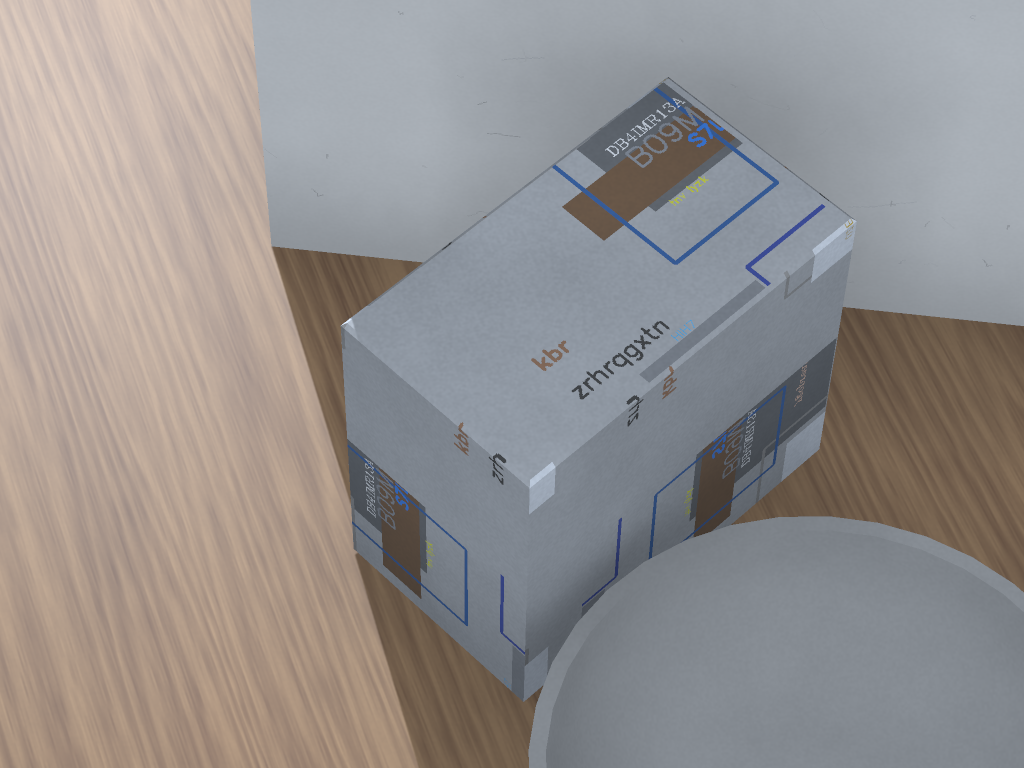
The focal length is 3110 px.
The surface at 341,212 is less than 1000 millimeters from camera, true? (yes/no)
Yes

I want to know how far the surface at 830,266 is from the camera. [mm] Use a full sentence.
The depth of the surface at 830,266 is 553 millimeters.

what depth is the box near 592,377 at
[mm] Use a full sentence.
The camera is separated from the box near 592,377 by 528 millimeters.

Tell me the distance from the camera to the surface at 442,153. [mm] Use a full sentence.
The distance between the lens and the surface at 442,153 is 605 millimeters.

